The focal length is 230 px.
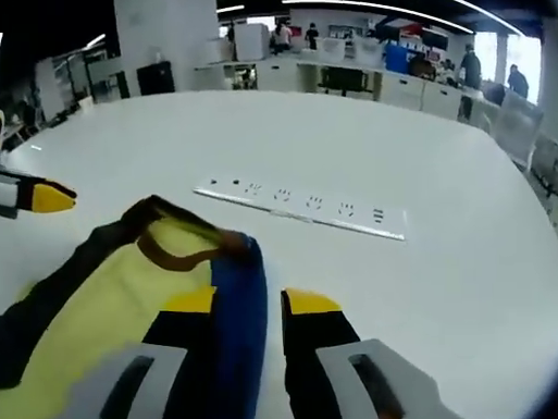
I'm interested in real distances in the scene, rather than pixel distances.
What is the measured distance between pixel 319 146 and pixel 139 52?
3.00 meters

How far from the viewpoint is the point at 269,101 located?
655mm

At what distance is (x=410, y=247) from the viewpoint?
9.13 inches

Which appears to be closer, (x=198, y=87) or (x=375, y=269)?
(x=375, y=269)

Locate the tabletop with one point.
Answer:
(451, 255)

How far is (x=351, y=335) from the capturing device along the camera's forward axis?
74 mm

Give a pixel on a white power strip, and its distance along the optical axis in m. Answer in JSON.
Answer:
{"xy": [305, 205], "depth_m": 0.293}

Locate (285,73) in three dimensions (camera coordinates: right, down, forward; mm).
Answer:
(90, -1244, 1863)

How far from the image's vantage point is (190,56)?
2.17 meters

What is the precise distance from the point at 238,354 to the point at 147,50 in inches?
122.99

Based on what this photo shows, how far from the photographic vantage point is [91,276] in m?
0.18

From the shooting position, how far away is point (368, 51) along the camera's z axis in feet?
5.27

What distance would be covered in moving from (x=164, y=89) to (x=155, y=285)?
2632mm

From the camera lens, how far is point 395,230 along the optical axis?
0.25 meters

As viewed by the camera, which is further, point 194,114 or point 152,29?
point 152,29

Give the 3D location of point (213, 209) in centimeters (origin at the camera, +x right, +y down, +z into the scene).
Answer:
(-8.3, 0.1, 28.8)

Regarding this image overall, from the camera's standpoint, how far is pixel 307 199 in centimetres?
30.0

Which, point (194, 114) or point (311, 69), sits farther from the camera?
point (311, 69)

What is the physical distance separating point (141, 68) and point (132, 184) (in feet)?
8.18
